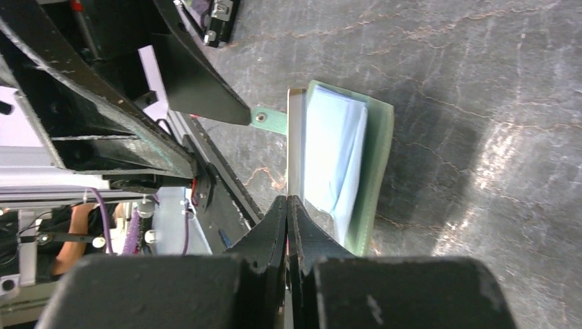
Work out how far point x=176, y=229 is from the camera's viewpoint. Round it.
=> about 27 in
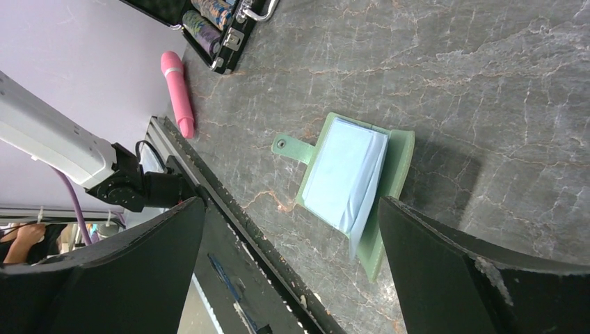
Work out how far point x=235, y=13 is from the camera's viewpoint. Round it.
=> about 17 in
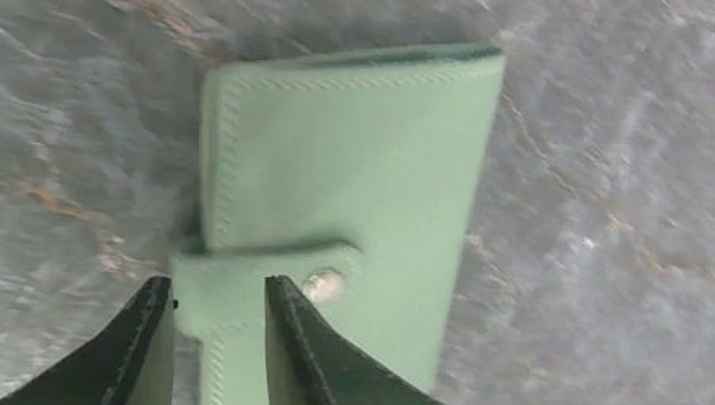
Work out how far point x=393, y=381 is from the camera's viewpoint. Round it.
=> about 4 in
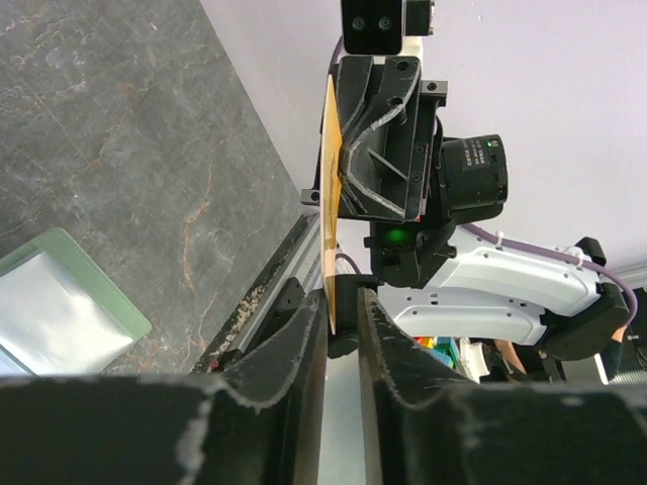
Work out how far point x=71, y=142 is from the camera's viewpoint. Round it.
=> about 16 in
